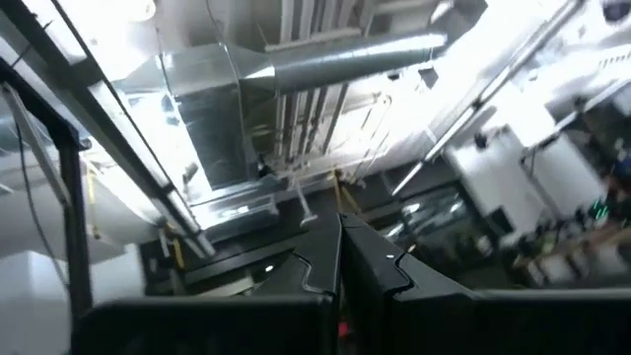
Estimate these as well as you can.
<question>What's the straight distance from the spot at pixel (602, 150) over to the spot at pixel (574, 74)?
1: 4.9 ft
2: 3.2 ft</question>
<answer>2: 3.2 ft</answer>
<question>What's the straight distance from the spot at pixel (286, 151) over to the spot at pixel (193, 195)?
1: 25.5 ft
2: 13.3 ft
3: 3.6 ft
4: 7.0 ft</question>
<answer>3: 3.6 ft</answer>
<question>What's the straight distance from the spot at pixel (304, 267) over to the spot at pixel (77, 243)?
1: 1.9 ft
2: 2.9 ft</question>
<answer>2: 2.9 ft</answer>
